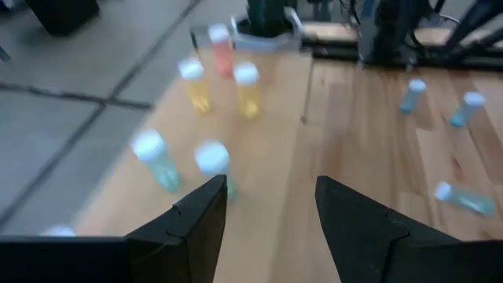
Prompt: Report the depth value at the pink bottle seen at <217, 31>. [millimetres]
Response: 340 mm

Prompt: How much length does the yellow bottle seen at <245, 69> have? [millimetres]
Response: 67 mm

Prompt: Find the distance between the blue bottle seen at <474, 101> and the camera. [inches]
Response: 16.7 in

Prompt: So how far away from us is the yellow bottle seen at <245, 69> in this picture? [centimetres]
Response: 28.1 cm

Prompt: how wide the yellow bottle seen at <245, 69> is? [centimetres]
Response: 2.3 cm

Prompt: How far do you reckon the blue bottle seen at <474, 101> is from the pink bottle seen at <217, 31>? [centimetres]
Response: 43.7 cm

